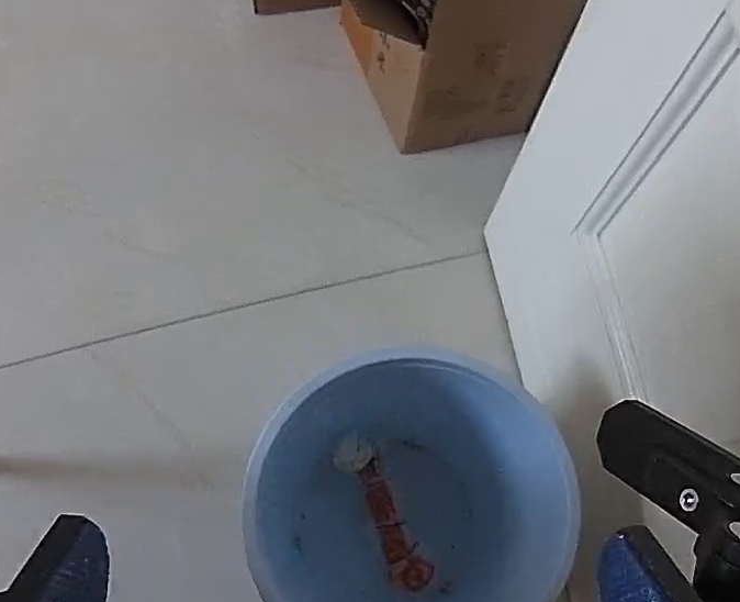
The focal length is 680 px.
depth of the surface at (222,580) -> 68.4 cm
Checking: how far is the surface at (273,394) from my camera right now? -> 76.6 cm
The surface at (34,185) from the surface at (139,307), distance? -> 25.0 cm
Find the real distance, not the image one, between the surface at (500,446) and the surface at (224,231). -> 43.8 cm
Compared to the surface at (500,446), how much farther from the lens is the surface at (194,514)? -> 11.6 cm
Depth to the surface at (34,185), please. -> 84.7 cm
